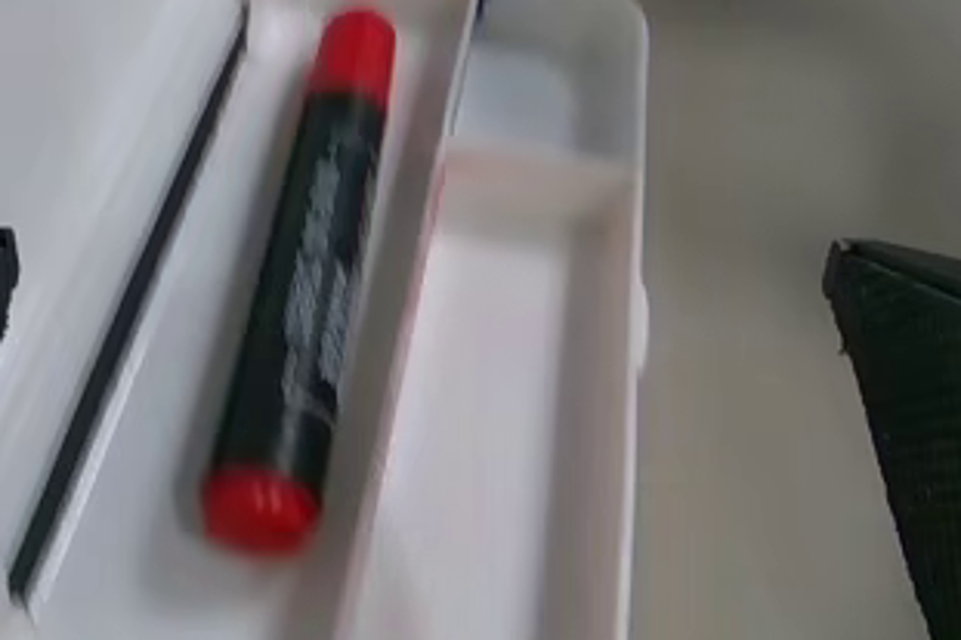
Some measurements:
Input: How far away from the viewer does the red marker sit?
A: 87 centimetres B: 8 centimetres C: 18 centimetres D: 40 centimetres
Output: C
